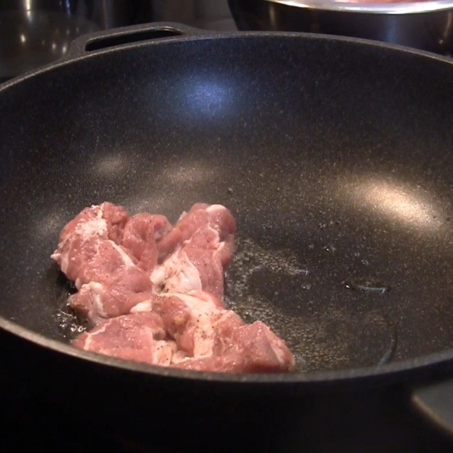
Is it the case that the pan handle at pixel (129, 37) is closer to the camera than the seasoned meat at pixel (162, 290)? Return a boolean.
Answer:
false
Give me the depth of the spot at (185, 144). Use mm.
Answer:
676 mm
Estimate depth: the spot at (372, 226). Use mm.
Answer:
636 mm
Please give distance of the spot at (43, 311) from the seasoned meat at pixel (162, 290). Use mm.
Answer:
77 mm
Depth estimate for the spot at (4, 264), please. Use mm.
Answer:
571 mm
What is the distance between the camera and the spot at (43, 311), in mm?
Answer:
557 mm
